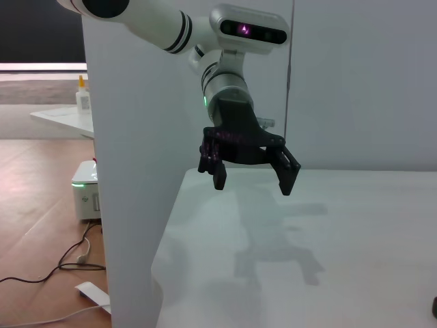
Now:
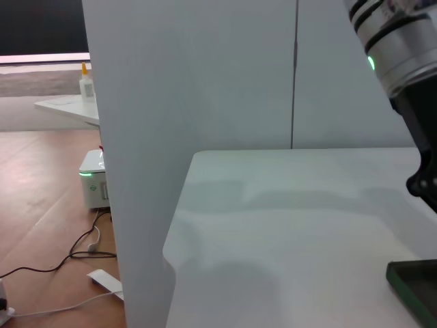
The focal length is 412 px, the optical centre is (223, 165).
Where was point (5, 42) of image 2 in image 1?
[3, 50]
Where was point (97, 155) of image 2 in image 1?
[90, 166]
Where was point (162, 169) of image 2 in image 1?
[155, 184]
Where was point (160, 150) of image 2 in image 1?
[153, 166]
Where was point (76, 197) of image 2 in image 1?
[68, 207]
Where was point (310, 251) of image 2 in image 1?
[296, 273]
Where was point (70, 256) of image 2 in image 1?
[59, 267]
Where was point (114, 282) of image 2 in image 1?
[102, 295]
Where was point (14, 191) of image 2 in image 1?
[5, 200]
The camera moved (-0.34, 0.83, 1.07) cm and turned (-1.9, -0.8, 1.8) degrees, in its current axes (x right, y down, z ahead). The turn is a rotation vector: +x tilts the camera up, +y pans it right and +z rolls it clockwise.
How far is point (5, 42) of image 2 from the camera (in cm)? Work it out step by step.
Match in image 1: (3, 50)
Lens distortion: small
With the camera's turn undone = (3, 50) rotated by (1.9, 0.8, -1.8) degrees = (5, 43)
Shift in y = 43 - 42 = 1 px, too small to triangulate
Estimated depth ≈ 375.2 cm
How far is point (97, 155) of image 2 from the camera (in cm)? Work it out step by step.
Match in image 1: (90, 166)
Lens distortion: small
With the camera's turn undone = (90, 166) rotated by (1.9, 0.8, -1.8) degrees = (96, 156)
Shift in x = 96 - 97 = -1 px, too small to triangulate
Estimated depth ≈ 248.2 cm
